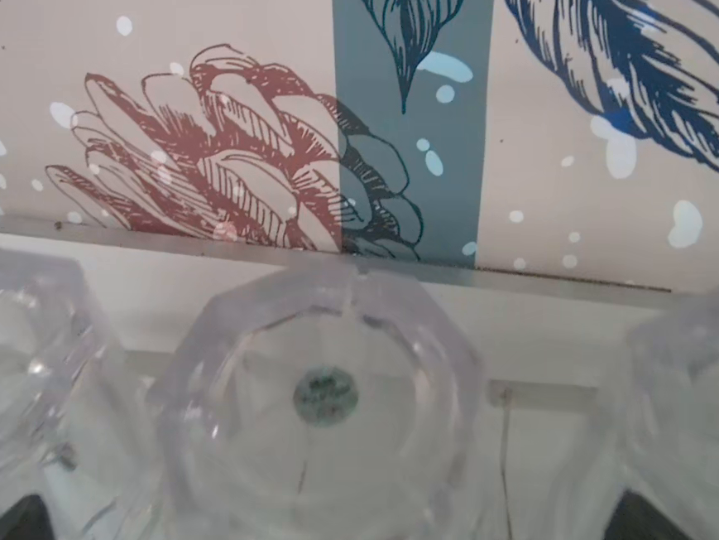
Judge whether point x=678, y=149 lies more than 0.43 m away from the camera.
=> No
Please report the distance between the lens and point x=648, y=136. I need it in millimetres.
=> 301 mm
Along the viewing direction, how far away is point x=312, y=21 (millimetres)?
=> 293 mm
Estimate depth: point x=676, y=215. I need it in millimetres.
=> 325 mm
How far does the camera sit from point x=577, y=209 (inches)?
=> 13.1 in
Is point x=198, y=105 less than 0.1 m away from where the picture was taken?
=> No
